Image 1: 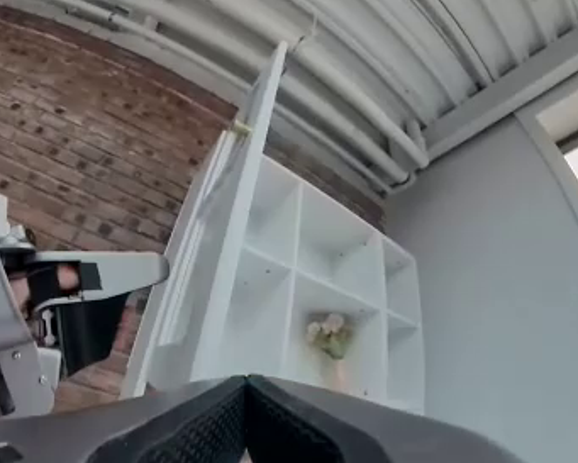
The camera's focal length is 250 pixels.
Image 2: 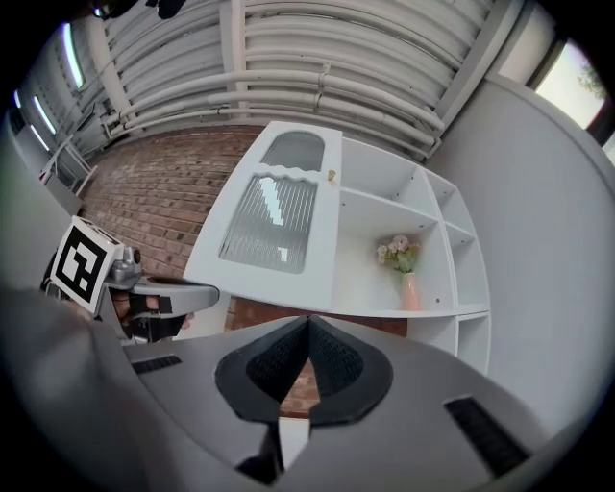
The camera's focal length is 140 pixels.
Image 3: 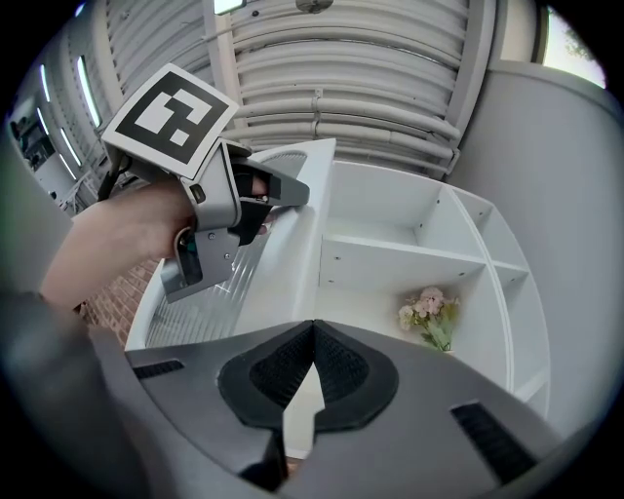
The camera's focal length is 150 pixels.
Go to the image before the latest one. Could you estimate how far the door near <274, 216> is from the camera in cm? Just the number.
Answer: 32
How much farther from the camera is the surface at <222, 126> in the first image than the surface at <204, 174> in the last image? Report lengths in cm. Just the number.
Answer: 110
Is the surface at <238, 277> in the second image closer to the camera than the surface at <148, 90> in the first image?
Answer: Yes
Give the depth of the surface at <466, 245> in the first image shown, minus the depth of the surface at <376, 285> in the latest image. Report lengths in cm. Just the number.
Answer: 91
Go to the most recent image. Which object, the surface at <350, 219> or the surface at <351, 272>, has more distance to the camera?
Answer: surface at <350, 219>
